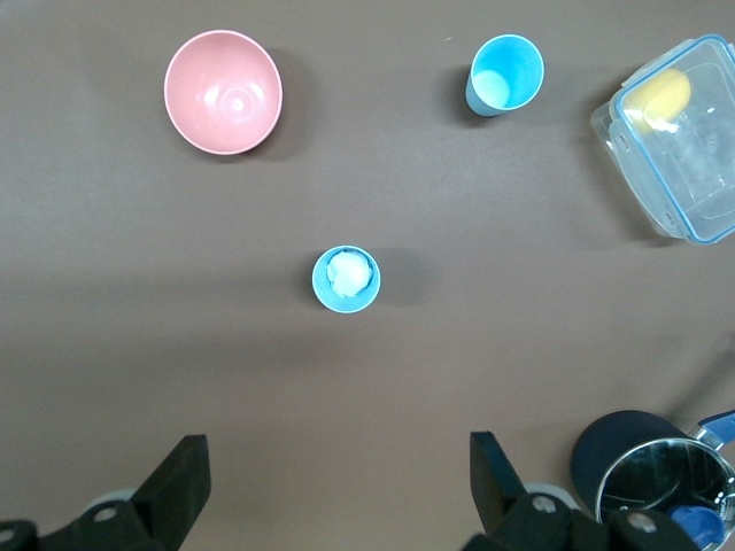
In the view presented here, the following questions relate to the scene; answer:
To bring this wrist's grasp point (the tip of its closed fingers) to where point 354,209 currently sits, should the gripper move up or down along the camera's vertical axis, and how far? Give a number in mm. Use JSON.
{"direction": "up", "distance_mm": 146}

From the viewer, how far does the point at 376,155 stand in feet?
1.83

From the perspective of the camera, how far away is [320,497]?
24.58 inches

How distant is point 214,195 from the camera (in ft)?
1.86

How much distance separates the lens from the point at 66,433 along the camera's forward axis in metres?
0.61

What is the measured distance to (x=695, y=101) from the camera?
19.64 inches

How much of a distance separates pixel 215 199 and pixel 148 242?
106 millimetres

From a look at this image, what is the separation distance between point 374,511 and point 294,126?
0.54m

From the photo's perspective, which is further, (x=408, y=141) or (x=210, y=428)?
(x=210, y=428)

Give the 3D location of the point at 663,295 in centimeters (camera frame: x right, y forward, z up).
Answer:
(38.5, 57.9, -2.4)

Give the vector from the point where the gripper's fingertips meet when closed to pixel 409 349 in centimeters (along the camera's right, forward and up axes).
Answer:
(6.3, 43.0, -3.7)

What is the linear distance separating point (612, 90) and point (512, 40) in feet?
0.54

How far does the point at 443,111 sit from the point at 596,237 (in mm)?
253

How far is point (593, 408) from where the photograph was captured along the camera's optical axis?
0.60m

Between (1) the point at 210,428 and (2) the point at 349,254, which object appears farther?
(1) the point at 210,428

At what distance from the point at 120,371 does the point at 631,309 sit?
2.265 feet

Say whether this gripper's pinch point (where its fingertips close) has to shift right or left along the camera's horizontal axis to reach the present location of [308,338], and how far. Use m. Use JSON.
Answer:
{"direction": "left", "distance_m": 0.072}

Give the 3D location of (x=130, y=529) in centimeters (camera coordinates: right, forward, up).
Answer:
(-5.3, 9.7, -5.6)

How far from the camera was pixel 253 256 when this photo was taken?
1.898 ft

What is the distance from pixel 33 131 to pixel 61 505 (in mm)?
516

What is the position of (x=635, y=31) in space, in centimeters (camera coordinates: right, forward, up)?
(32.2, 53.3, 29.8)

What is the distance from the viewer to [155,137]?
0.56m

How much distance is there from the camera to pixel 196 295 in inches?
23.06

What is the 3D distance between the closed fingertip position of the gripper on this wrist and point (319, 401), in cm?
45.7

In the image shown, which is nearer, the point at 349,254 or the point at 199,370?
the point at 349,254
